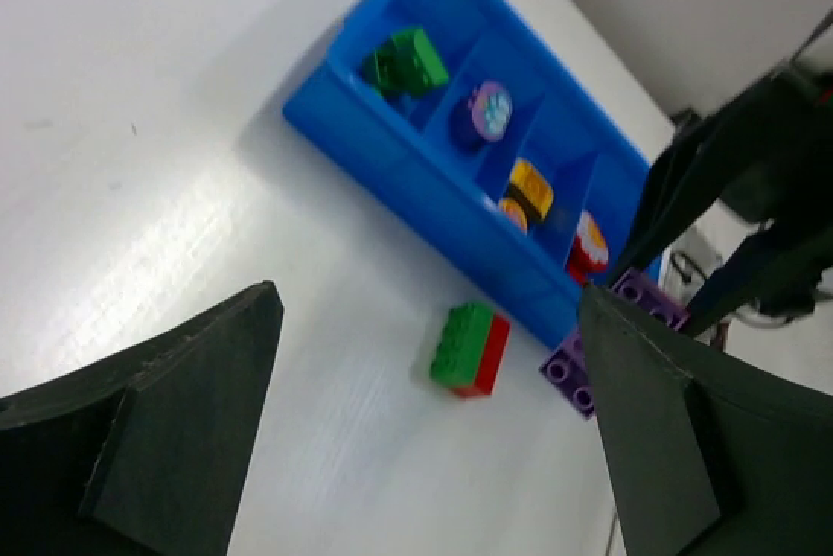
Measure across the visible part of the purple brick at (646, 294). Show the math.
Physical size ≈ 3.4 cm
Opposite edges: (621, 279), (688, 319)
Size in the image = sqrt((688 - 621)^2 + (319 - 279)^2) = 78 px
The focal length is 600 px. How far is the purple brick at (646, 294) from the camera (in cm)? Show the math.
Distance from the camera = focal length * physical size / size in the image = 600 * 3.4 / 78 = 26.2 cm
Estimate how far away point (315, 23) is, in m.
0.490
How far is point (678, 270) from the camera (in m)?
0.704
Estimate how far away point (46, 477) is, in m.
0.065
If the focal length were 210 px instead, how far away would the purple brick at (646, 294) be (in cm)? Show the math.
Distance from the camera = focal length * physical size / size in the image = 210 * 3.4 / 78 = 9.2 cm
